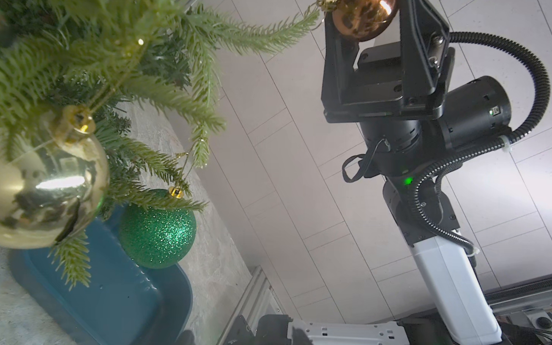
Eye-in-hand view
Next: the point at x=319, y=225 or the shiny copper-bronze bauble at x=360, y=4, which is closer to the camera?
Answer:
The shiny copper-bronze bauble at x=360, y=4
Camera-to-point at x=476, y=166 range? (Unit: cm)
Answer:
65.2 centimeters
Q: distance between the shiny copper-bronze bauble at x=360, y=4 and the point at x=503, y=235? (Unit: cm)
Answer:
70.5 centimeters
